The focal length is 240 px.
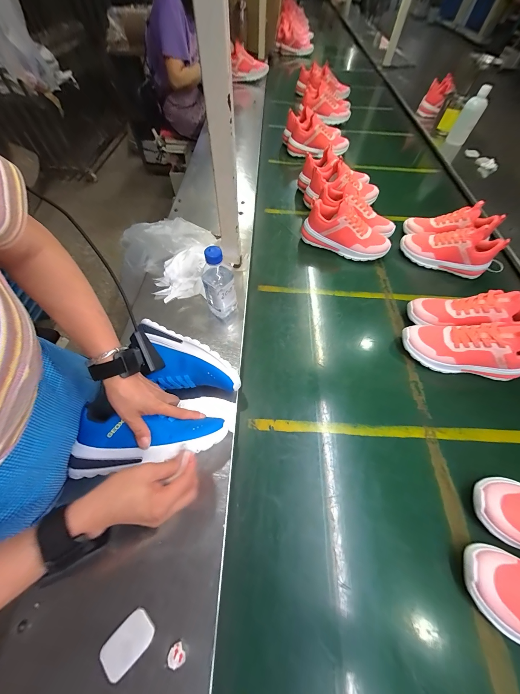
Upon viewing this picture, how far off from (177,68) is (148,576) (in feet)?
6.099

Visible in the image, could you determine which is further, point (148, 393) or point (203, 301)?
point (203, 301)

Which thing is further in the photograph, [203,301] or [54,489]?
[203,301]

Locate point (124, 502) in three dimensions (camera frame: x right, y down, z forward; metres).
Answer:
(-0.148, 0.170, 0.262)

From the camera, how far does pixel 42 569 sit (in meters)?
0.223

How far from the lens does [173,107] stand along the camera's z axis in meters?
1.260

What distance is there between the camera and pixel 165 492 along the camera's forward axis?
0.271m

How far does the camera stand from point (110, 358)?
12.65 inches

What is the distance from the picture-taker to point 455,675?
1.030ft

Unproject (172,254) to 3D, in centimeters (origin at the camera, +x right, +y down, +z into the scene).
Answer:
(-21.3, -22.5, 58.1)

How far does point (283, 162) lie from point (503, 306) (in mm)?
899

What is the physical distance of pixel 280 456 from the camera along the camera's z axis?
43.7cm

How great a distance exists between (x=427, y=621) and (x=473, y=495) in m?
0.193

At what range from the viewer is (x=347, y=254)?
0.691m

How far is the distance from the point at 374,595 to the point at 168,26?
1.985m

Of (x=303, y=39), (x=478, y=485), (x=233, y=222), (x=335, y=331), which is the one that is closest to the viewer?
(x=478, y=485)

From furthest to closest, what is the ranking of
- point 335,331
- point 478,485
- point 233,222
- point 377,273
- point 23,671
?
1. point 377,273
2. point 335,331
3. point 233,222
4. point 478,485
5. point 23,671

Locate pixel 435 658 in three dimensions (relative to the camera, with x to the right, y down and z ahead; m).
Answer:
(0.237, 0.420, 0.323)

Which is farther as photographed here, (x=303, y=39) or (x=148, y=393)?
(x=303, y=39)

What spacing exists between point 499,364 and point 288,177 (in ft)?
3.115

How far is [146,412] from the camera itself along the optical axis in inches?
13.72

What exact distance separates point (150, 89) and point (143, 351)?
5.808 feet

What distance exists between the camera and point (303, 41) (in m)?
1.523
